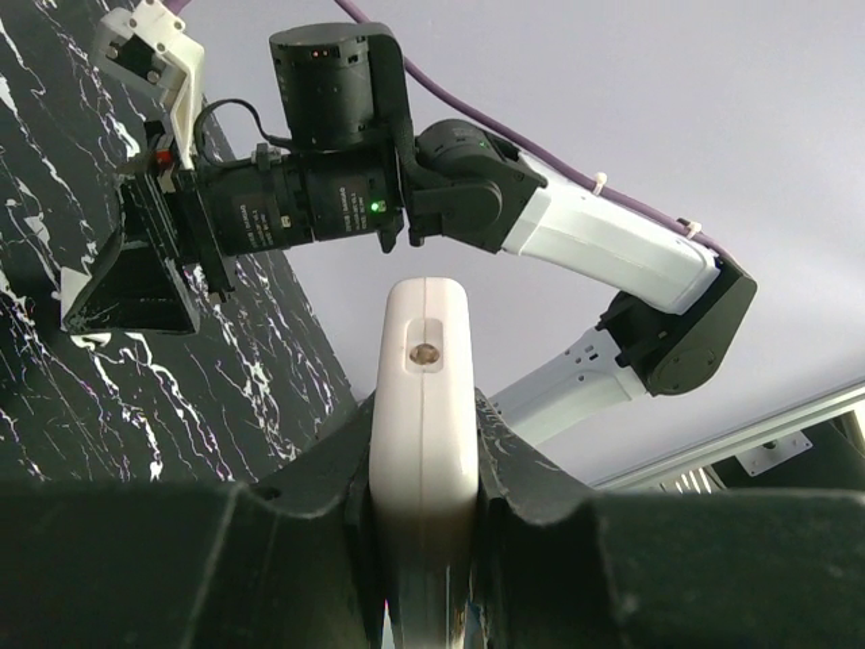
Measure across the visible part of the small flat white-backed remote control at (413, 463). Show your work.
Real size: about 1.6 cm
Edges: (369, 463), (477, 463)
Size in pixels = 477 - 369 = 108 px
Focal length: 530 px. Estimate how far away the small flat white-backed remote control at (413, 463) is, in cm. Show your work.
Distance = focal length * real size / size in pixels = 530 * 1.6 / 108 = 7.9 cm
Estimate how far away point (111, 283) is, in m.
0.30
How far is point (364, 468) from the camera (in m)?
0.09
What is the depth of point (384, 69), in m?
0.28
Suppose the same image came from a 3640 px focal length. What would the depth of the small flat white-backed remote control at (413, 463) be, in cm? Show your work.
Distance = focal length * real size / size in pixels = 3640 * 1.6 / 108 = 53.9 cm
